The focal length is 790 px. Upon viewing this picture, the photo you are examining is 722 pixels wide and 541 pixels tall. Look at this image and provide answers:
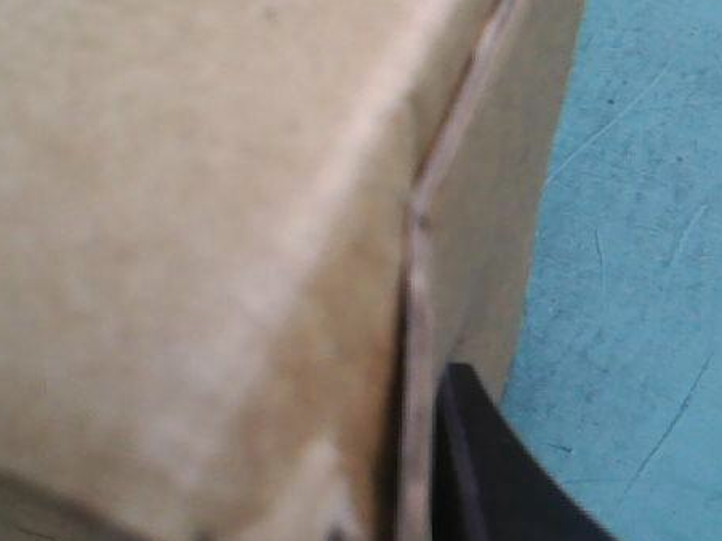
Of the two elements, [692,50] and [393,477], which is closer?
[393,477]

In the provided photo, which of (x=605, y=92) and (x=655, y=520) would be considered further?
(x=605, y=92)

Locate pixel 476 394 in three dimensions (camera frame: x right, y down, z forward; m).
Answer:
(0.016, 0.017, 0.108)

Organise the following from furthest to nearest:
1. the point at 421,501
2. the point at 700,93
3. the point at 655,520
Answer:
the point at 700,93 > the point at 655,520 > the point at 421,501

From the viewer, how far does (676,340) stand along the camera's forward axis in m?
0.24

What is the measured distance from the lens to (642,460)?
229 mm

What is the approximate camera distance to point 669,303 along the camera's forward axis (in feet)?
0.80

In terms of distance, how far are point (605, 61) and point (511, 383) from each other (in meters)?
0.12

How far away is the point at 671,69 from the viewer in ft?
0.90

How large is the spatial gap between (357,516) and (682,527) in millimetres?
172

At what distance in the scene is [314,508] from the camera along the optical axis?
0.08m

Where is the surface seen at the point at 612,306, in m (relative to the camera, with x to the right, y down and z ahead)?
(0.078, 0.011, 0.245)

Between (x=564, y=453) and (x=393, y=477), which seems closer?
(x=393, y=477)

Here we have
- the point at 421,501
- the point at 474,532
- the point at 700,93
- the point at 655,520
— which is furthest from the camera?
the point at 700,93

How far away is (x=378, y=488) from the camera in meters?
0.09

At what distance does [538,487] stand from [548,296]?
0.17 metres

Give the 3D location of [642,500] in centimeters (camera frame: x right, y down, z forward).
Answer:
(7.9, 6.4, 22.5)

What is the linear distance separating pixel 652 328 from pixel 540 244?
0.04m

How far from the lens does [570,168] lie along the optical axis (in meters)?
0.26

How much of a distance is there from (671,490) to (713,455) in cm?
1.6

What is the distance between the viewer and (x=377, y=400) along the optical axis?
0.10 m

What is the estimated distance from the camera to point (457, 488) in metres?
0.09

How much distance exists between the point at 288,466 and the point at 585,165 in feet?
0.68
